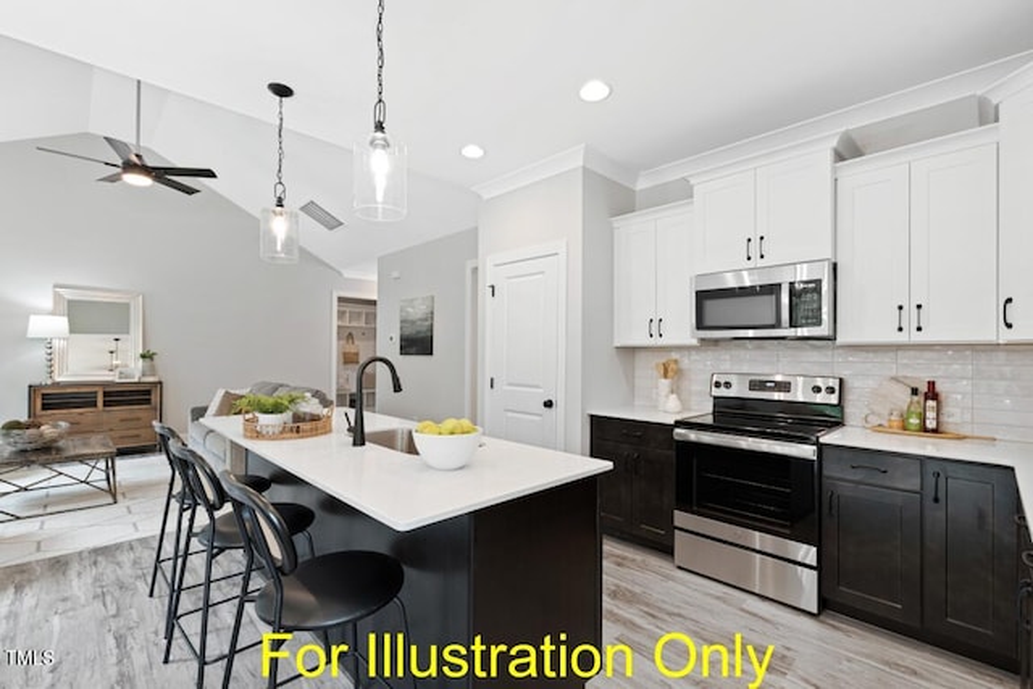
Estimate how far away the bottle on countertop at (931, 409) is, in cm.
251.8
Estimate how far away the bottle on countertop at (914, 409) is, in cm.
257.0
